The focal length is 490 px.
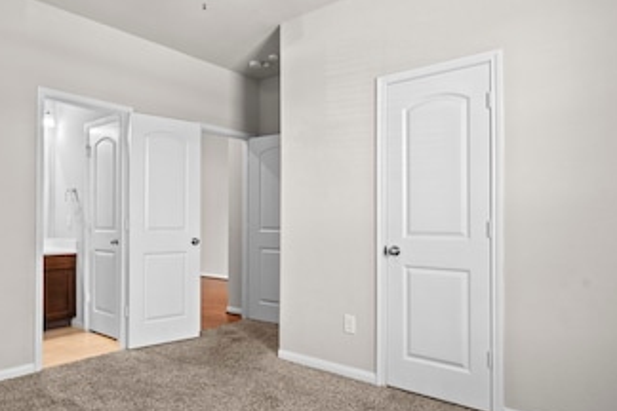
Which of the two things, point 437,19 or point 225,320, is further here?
point 225,320

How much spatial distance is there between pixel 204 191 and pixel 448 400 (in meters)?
6.46

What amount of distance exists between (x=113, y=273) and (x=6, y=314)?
4.01ft

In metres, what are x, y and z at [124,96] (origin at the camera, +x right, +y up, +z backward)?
(-1.61, 0.95, -4.00)

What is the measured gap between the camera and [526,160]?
2.98 metres

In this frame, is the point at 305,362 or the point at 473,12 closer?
the point at 473,12

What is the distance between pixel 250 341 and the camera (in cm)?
440

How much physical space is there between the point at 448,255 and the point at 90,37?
10.3 ft

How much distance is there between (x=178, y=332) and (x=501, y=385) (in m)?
2.65

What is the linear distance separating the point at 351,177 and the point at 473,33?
1165 mm

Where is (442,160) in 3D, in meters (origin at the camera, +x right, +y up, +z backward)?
(0.79, 0.27, -3.26)

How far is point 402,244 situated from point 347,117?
101 cm

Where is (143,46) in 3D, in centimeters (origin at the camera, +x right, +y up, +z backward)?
(-149, 142, -417)

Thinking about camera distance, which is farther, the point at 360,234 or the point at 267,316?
the point at 267,316

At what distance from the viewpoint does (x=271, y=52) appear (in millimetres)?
4677

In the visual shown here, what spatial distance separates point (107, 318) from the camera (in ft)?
14.2

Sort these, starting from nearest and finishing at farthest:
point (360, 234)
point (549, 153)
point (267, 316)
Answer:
1. point (549, 153)
2. point (360, 234)
3. point (267, 316)

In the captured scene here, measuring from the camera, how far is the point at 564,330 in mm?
2850

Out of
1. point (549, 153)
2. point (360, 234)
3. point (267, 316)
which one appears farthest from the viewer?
point (267, 316)

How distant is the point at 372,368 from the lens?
11.5 feet

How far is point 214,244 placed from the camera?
8.85 meters

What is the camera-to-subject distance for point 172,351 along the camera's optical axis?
396 cm

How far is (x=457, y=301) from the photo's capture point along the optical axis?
3184mm
